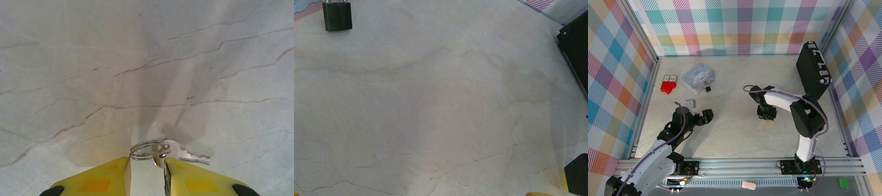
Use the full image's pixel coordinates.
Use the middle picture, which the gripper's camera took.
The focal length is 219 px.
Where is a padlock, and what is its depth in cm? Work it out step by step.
Location: (337, 16)
Endpoints: (323, 10), (350, 8)
Apparent size = √((350 - 323)² + (10 - 8)²) = 27 px
Actual size ≈ 3.0 cm
Depth = focal length · actual size / apparent size = 219 · 3.0 / 27 = 24.3 cm
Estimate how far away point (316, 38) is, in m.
0.238
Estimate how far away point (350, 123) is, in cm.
21.8
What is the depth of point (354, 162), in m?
0.205
